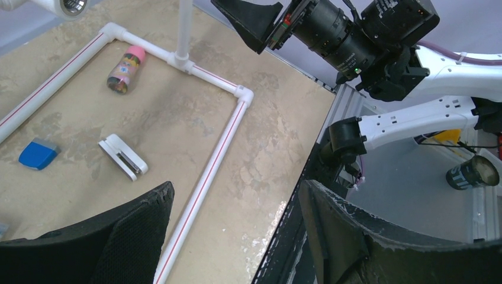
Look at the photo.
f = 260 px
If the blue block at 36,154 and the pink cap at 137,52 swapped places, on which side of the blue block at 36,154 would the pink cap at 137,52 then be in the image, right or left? left
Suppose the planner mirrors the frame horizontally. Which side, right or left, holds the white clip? right
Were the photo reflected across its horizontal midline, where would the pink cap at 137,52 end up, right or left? left
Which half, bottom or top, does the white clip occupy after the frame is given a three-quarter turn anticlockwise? top
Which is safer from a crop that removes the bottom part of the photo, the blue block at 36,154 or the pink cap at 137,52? the pink cap
